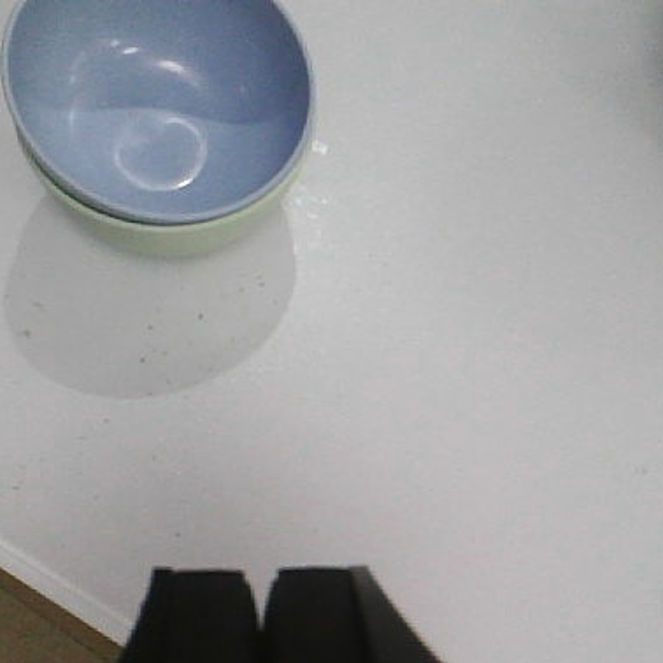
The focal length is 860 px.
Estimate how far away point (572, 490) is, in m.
0.388
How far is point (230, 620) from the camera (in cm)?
10.2
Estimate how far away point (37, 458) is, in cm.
38.1
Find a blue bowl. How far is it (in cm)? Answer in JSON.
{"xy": [163, 113], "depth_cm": 43.0}
